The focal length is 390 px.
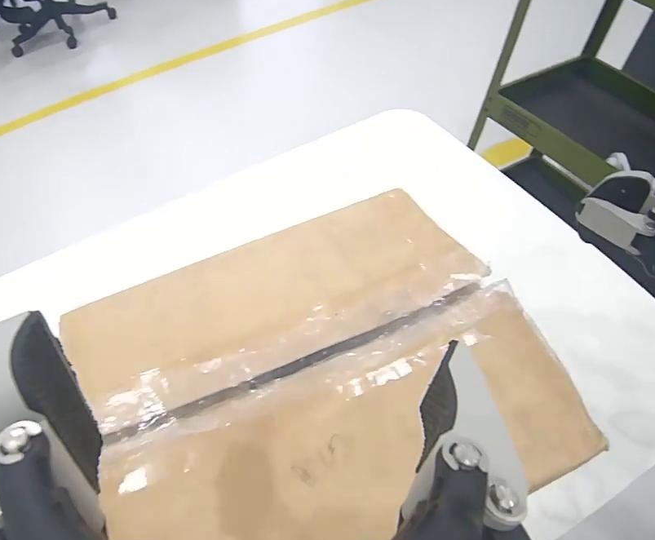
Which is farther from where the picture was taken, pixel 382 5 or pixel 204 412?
pixel 382 5

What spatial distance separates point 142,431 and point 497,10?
2961 millimetres

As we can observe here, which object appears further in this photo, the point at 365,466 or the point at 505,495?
the point at 365,466

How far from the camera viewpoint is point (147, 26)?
236.2 centimetres

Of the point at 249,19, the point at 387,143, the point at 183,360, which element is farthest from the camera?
the point at 249,19

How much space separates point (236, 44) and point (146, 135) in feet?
2.811

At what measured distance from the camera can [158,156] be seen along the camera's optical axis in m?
1.640

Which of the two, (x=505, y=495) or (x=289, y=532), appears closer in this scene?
(x=505, y=495)

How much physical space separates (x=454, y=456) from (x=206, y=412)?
0.617 ft

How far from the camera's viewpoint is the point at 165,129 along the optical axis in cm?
175.8

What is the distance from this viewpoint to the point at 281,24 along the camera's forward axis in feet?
7.745

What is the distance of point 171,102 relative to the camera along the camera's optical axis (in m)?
1.887

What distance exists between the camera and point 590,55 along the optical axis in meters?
1.154

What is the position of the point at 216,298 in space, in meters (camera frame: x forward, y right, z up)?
(0.292, -0.084, -0.021)

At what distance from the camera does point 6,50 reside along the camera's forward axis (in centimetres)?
222.0

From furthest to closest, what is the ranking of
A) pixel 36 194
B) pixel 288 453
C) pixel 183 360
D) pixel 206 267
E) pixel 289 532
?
1. pixel 36 194
2. pixel 206 267
3. pixel 183 360
4. pixel 288 453
5. pixel 289 532

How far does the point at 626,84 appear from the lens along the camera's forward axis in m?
1.113

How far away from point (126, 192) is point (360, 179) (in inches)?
48.67

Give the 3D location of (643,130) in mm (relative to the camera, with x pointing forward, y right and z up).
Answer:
(1045, 731, 321)

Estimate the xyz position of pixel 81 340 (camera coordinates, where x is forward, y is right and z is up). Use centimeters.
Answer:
(25.8, -18.1, -5.0)

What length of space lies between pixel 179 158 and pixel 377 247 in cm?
153.6

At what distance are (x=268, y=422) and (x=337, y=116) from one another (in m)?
1.778

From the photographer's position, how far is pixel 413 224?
34.1 centimetres
